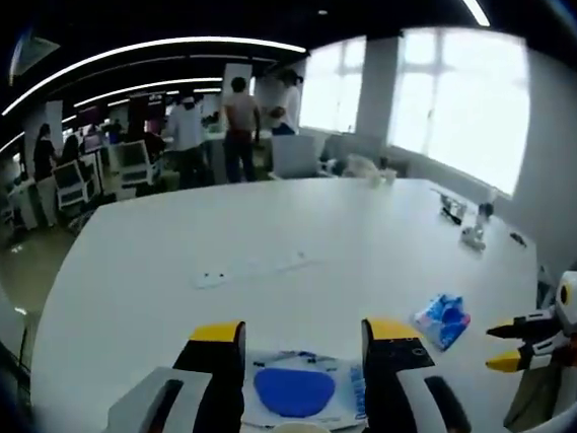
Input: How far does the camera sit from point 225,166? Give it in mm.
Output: 2846 millimetres
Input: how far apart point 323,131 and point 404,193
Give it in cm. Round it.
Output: 284 centimetres
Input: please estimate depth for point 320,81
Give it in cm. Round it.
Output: 346 centimetres
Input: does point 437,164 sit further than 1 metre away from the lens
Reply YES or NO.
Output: YES
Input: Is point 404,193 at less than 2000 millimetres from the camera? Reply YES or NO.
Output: YES
